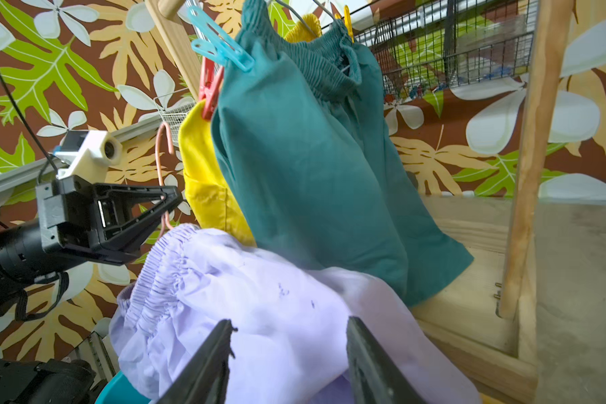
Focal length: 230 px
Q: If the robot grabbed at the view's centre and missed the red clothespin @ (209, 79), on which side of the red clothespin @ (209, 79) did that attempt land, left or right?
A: right
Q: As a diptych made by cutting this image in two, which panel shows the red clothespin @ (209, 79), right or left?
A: left
